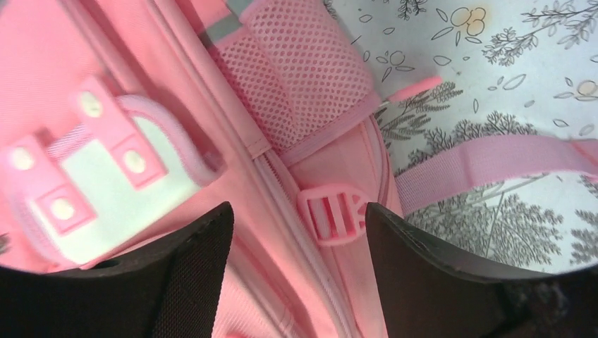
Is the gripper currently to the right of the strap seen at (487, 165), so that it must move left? No.
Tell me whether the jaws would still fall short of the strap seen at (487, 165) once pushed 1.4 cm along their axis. Yes.
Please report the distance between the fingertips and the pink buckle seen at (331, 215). 0.025 m.
